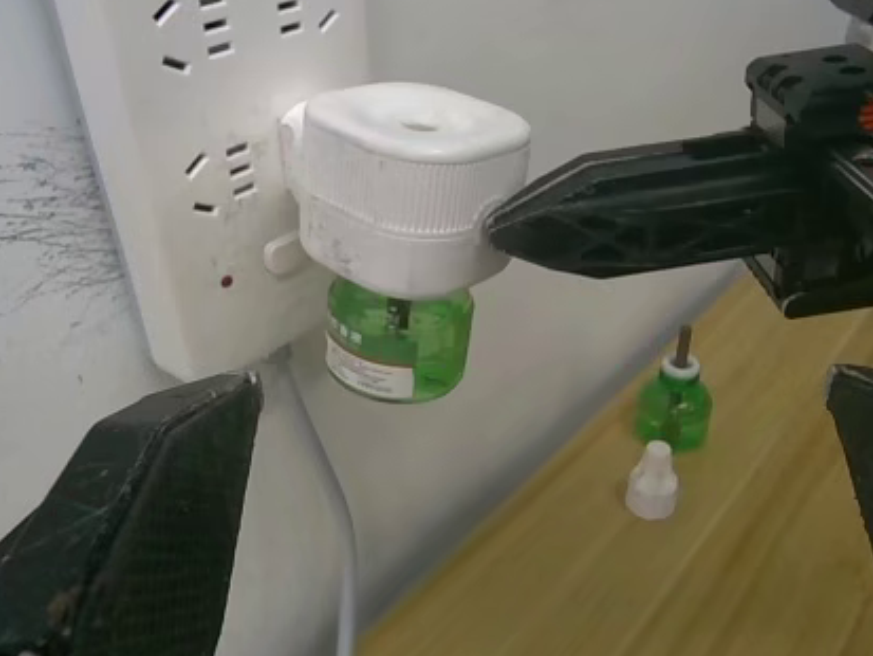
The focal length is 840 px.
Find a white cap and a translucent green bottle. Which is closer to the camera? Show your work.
White cap: pixel (652, 498), depth ≈ 38.3 cm
Translucent green bottle: pixel (398, 350), depth ≈ 21.5 cm
Comparison: 21.5 < 38.3
Closer to the camera: translucent green bottle
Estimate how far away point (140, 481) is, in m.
0.071
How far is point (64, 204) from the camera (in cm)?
20.7
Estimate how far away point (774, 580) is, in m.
0.358
